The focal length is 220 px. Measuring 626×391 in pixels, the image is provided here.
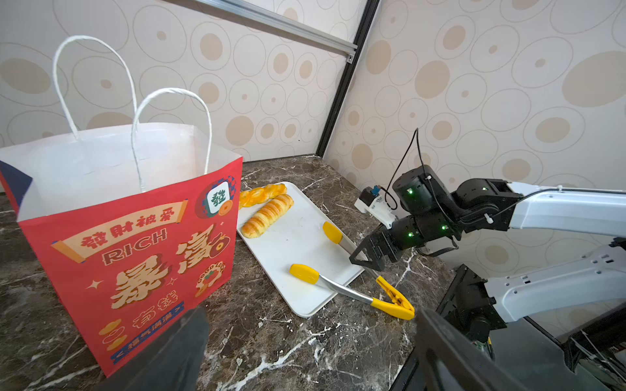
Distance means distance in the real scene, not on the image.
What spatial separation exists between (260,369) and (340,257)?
306mm

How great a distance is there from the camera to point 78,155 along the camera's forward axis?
25.2 cm

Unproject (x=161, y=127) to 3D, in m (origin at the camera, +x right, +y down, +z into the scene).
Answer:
(-0.213, -0.090, 0.312)

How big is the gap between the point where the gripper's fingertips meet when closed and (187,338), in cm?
4.8

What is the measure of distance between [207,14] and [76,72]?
0.298 m

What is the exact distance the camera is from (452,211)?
0.370 meters

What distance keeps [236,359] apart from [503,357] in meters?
0.608

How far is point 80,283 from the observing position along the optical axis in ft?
0.679

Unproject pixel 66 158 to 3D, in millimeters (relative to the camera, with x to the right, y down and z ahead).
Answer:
(-274, -39, 244)

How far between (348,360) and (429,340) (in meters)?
0.406

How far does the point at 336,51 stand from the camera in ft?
2.715

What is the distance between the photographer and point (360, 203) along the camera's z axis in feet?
1.582

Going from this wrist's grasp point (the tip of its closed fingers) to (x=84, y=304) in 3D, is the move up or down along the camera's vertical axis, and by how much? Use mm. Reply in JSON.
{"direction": "down", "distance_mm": 54}

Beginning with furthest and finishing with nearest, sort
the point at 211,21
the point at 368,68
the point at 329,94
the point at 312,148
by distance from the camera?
1. the point at 312,148
2. the point at 329,94
3. the point at 368,68
4. the point at 211,21

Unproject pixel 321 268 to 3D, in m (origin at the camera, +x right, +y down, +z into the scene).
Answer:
(0.027, 0.172, 0.544)

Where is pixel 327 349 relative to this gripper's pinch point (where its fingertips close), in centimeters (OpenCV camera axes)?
(3.2, 22.3, 31.8)

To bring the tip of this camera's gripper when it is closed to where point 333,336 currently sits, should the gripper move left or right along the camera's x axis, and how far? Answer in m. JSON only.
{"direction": "right", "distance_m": 0.045}

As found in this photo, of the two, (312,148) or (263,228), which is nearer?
(263,228)

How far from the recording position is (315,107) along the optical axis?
926 millimetres

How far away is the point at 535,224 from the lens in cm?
34.6

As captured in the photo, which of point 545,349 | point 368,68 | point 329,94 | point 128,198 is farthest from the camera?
point 329,94

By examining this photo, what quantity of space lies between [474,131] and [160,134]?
79.4 centimetres

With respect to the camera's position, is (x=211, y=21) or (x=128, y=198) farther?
(x=211, y=21)

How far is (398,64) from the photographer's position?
774 mm

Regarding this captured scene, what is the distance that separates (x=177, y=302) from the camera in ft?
1.120

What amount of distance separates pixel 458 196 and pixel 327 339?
35.0 cm
